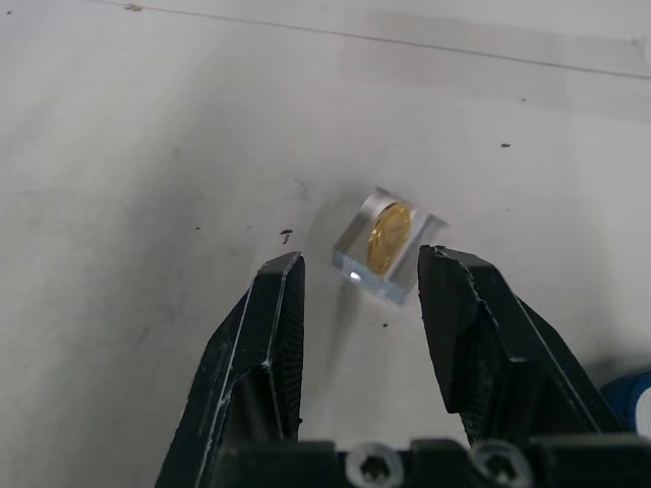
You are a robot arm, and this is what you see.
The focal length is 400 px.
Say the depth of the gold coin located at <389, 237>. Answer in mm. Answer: 134 mm
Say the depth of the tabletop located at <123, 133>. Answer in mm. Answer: 164 mm
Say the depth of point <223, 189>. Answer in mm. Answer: 152 mm
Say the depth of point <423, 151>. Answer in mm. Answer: 162 mm
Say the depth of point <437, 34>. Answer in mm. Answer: 198 mm
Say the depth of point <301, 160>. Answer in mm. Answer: 159 mm
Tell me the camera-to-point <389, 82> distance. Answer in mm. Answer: 181 mm
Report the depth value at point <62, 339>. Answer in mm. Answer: 125 mm
